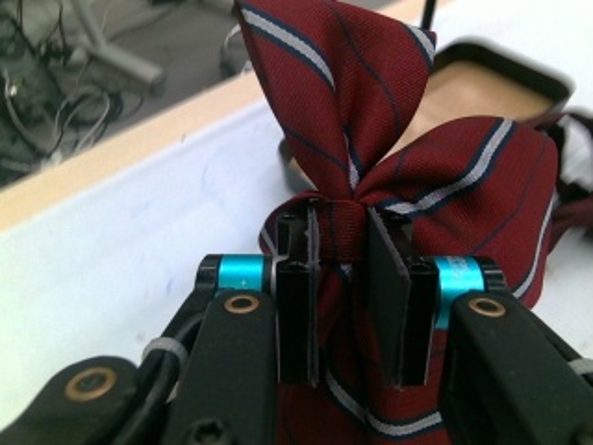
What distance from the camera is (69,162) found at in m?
0.345

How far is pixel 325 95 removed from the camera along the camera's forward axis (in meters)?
0.088

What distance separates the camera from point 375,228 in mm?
87

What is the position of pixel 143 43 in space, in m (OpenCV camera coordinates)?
(-0.643, -0.754, 1.695)

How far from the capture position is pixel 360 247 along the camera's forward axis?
0.093 m

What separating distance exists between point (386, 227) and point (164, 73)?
1.536m

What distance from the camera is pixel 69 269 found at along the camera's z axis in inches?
10.04

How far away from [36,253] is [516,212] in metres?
0.282

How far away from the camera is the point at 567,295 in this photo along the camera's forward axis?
21.7cm

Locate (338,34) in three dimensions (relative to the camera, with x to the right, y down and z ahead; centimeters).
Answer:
(1.0, -4.3, 9.1)

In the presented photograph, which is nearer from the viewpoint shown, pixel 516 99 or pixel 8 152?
pixel 516 99

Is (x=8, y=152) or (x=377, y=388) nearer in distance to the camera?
(x=377, y=388)

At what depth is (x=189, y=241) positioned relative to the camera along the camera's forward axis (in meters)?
0.261

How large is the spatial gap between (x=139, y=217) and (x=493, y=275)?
9.69 inches

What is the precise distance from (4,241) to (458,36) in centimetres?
41.4

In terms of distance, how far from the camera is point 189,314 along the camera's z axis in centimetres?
7.6
